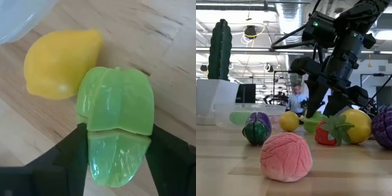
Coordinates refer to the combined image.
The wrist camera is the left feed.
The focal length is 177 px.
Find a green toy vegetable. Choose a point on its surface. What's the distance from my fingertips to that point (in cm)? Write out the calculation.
Where the fingertips would meet: at (116, 129), depth ≈ 10.9 cm
Green toy vegetable: at (115, 116), depth ≈ 8.8 cm
Forward = object depth − fingertip depth = 8.8 − 10.9 = -2.1 cm
Right of the fingertips ≈ -0.3 cm
Down from the fingertips ≈ -1.0 cm
Distance = √(forward² + right² + down²) = √((-2.1)² + (-0.3)² + (-1.0)²) = 2.3 cm
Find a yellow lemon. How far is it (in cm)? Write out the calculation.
Position in the image: (61, 62)
Edge pixels: (24, 65), (95, 64)
Size in pixels = √((95 − 24)² + (65 − 64)²) = 71 px
Actual size ≈ 4.4 cm
Distance from the camera = focal length × actual size ÷ size in pixels = 177 × 4.4 ÷ 71 = 11.0 cm
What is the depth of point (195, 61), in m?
0.110
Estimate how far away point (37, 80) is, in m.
0.105
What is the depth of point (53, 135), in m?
0.159
